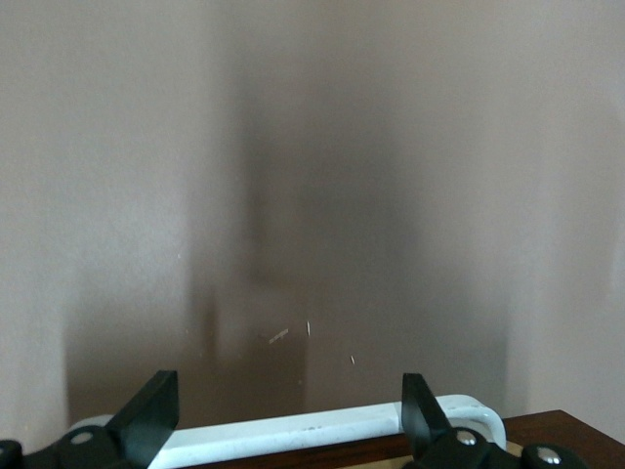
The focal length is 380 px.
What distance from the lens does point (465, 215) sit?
32.5cm

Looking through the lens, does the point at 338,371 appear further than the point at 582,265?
No

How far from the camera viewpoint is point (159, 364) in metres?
0.274

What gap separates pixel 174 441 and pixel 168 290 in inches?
5.55

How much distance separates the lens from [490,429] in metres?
0.169

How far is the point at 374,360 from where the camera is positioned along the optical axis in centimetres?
31.6

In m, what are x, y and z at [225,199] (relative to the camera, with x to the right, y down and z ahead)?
(-0.066, -0.028, 0.276)

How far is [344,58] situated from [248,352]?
0.236 metres

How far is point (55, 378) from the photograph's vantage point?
0.845ft

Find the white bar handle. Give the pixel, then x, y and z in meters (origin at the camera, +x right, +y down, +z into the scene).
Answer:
[322, 430], at (0.003, 0.080, 0.157)

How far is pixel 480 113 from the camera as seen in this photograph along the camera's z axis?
1.051ft

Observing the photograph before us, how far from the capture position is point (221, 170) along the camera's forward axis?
273 mm

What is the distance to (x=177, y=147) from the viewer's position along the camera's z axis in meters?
0.264

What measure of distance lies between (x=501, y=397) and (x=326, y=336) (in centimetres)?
18.5

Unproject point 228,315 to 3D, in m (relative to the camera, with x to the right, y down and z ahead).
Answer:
(-0.066, 0.057, 0.284)

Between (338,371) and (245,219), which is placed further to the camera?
(338,371)

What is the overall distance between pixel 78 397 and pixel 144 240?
118 mm
